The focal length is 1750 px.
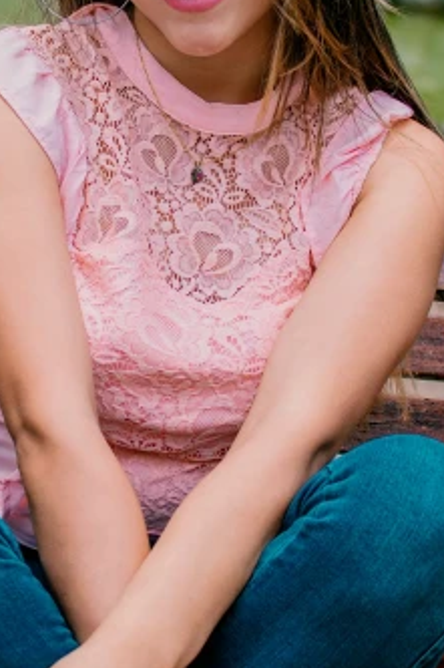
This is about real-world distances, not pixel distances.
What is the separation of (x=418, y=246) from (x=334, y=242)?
108 millimetres

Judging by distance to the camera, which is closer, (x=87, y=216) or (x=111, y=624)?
(x=111, y=624)

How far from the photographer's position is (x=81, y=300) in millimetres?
2185

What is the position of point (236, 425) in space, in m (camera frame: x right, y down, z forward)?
(0.02, 0.11, 2.18)

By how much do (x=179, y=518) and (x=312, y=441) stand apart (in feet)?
0.64

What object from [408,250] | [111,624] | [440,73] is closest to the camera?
[111,624]

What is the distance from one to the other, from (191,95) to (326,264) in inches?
12.5

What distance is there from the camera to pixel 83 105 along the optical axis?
224cm

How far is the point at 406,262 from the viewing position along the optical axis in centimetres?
212

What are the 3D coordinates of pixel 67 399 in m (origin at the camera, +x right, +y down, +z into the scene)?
(-0.18, 0.07, 1.99)

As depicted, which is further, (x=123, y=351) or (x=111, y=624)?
(x=123, y=351)

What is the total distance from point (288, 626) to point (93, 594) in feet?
0.71

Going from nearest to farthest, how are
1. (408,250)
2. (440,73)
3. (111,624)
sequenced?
(111,624) → (408,250) → (440,73)

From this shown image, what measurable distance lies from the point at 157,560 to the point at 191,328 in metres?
0.40

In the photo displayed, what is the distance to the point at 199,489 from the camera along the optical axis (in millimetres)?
1930

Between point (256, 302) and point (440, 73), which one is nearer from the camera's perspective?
point (256, 302)

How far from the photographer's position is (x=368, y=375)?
2067 millimetres

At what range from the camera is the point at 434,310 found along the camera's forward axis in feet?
8.85

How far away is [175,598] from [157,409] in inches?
16.2

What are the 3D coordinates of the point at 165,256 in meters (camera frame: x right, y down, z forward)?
(-0.07, -0.10, 2.21)

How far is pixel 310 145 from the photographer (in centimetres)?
228

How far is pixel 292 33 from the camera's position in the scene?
224cm

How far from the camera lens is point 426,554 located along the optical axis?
183cm
